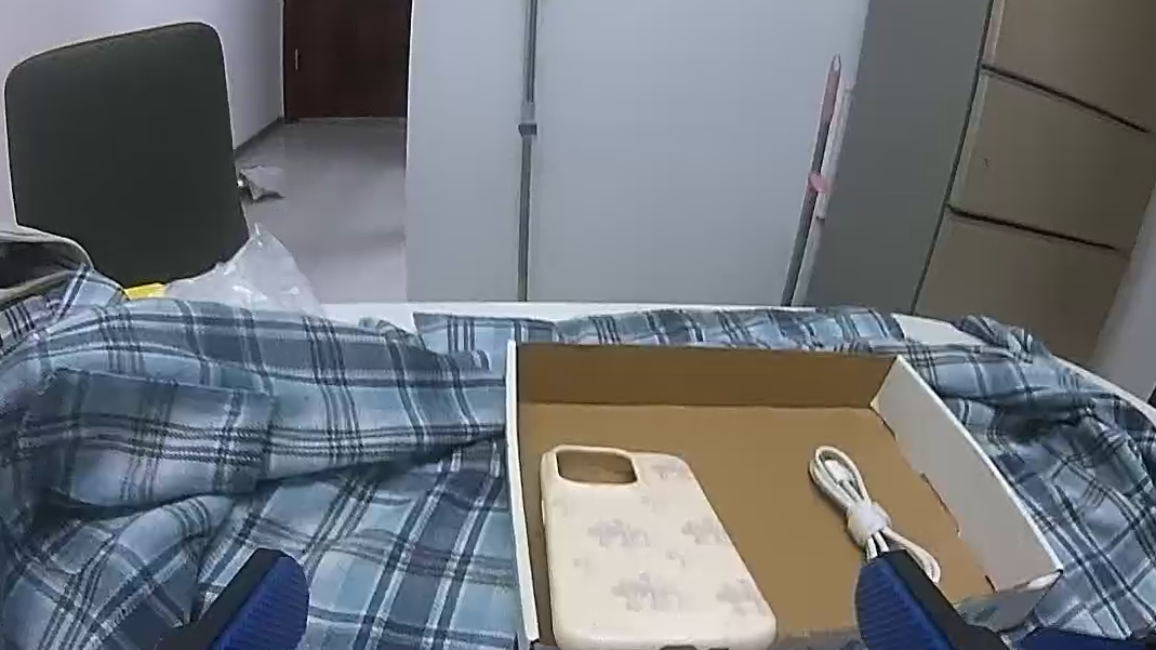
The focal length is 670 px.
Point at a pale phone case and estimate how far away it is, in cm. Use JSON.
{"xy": [646, 571], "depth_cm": 22.3}
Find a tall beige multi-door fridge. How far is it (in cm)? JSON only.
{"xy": [1030, 10], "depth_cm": 76.1}
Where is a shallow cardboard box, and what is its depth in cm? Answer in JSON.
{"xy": [747, 415], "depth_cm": 37.8}
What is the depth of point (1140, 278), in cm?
115.4
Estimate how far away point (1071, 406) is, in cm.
35.6
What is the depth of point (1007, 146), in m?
0.893
